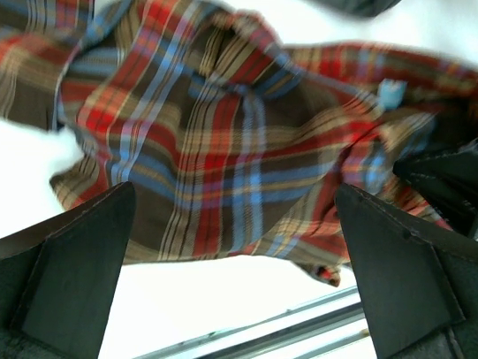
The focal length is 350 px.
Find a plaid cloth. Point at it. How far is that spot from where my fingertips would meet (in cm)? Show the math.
Where the fingertips would meet: pixel (238, 194), depth ≈ 14.9 cm
Plaid cloth: pixel (223, 129), depth ≈ 29.8 cm
Ahead = object depth - fingertip depth = 29.8 - 14.9 = 14.9 cm
Right of the fingertips ≈ -1.4 cm
Down from the fingertips ≈ -3.7 cm
Total distance = sqrt(ahead^2 + right^2 + down^2) = sqrt(14.9^2 + (-1.4)^2 + (-3.7)^2) = 15.4 cm
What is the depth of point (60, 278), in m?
0.087
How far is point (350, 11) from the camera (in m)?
0.389
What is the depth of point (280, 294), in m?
0.326
